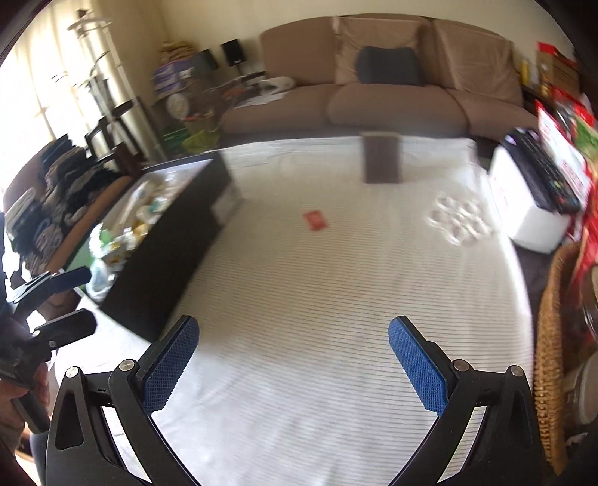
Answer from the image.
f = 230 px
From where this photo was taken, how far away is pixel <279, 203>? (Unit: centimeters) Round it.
The depth is 42 centimeters.
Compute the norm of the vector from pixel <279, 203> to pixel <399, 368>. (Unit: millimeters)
About 335 millimeters.
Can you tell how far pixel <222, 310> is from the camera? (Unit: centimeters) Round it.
Somewhere near 30 centimeters.
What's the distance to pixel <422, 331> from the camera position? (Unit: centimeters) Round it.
Around 22 centimeters.
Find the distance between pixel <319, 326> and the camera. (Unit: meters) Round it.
Its depth is about 0.25 meters.
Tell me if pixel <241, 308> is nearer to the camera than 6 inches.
no
